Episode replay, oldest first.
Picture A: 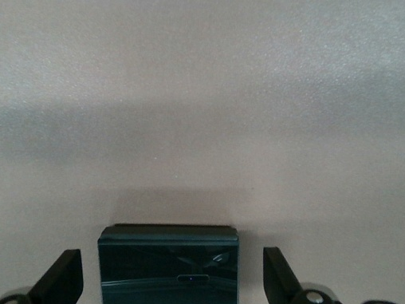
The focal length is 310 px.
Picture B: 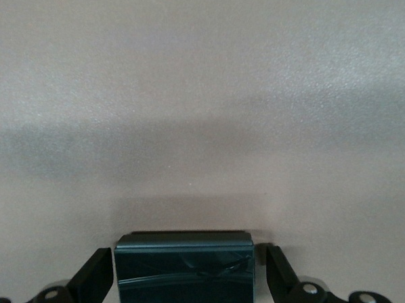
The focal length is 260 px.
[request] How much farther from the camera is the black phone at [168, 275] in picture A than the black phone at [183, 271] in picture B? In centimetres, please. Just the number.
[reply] 2.5
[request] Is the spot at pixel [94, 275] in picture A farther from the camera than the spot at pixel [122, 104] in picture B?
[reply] yep
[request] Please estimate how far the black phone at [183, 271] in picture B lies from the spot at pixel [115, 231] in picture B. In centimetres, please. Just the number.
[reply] 4.5
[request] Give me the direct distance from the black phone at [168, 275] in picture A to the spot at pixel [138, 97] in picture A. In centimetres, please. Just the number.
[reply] 9.0
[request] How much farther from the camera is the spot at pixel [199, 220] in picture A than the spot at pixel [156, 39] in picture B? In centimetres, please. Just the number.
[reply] 3.6
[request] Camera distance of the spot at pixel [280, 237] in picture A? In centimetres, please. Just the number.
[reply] 16.6
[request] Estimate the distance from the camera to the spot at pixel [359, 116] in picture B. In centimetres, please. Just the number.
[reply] 12.9
